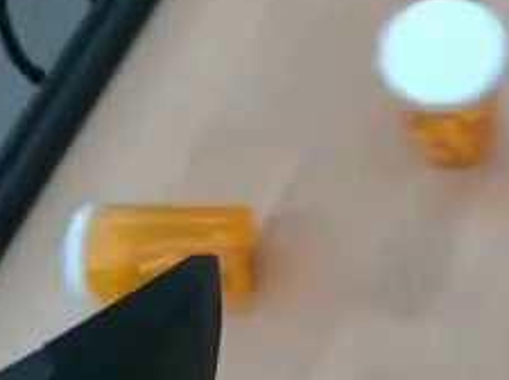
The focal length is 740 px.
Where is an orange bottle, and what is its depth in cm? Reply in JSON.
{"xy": [125, 238], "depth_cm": 28.6}
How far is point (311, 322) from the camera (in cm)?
29.6
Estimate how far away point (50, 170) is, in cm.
35.0
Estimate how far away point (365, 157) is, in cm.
31.9
